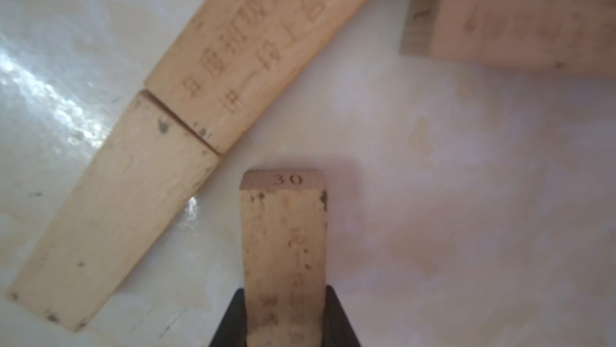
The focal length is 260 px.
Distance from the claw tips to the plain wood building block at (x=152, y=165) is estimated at 6.5 centimetres.
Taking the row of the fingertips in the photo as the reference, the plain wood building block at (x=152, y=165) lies above it.
